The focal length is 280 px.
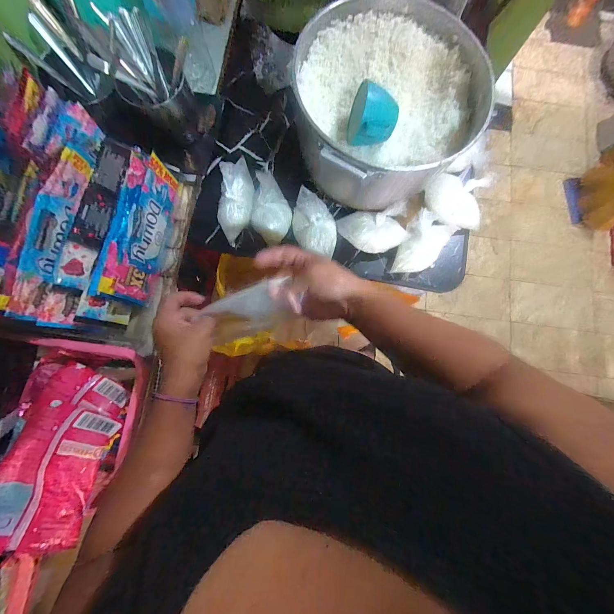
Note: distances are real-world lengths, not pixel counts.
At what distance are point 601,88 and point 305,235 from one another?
2014mm

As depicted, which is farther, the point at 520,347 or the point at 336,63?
the point at 520,347

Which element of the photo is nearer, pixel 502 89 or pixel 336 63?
pixel 336 63

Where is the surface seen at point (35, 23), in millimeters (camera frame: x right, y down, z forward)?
(-395, -413, 401)

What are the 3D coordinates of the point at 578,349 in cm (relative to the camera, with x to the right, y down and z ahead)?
(121.3, 18.9, 123.1)

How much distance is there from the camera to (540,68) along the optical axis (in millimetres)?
1400

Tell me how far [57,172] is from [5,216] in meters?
0.10

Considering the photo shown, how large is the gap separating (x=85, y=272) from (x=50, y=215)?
8.2cm

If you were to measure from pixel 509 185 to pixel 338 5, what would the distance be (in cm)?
127.0

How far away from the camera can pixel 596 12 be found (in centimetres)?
148.5

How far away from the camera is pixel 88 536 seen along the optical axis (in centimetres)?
25.9

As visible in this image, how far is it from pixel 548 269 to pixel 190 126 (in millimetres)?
1535

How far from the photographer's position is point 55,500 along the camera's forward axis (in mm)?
338

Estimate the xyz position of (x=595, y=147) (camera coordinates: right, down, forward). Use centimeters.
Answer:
(141.3, -77.9, 134.9)

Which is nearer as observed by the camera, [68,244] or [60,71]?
[68,244]

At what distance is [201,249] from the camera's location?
0.81 metres

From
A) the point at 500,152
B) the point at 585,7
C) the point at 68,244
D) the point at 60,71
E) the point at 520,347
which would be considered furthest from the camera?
the point at 585,7

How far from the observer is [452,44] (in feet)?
1.50

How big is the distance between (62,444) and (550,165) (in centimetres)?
198.2

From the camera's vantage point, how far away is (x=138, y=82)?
1.483ft

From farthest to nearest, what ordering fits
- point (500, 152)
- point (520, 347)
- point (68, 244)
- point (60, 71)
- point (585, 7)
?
point (585, 7), point (500, 152), point (520, 347), point (60, 71), point (68, 244)

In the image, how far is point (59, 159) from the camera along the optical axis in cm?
36.3

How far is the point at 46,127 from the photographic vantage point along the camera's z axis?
0.34 meters
